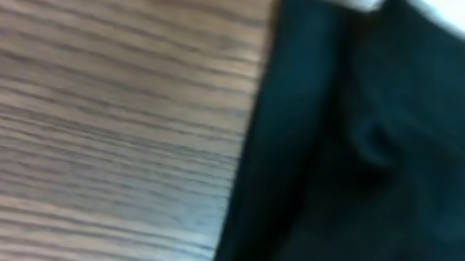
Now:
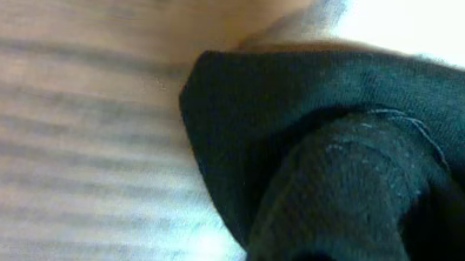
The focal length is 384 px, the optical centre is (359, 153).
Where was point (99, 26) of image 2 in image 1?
out of view
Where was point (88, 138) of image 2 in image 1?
[206, 56]
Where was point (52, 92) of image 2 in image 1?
[193, 29]
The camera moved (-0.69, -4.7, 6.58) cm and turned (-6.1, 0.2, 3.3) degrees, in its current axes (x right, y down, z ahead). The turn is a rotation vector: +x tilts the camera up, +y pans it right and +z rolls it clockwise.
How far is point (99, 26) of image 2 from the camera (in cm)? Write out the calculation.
Match in image 1: out of view, so can't triangulate
Estimated depth ≈ 7.0 cm
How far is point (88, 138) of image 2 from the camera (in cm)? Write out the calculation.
Match in image 1: (206, 56)
Lens distortion: small
Without the rotation = (206, 56) rotated by (6.1, -0.2, -3.3) degrees = (193, 20)
Disparity in y = 20 − 138 = -118 px
Pixels from centre = 20 − 153 = -133 px
Depth = (focal length × move down − pixels from centre × move ahead) / disparity = (384 × (-4.7) − (-133) × 6.58) / (-118) = (-1804.8 − (-875.14)) / (-118) = -929.66 / (-118) = 7.9 cm
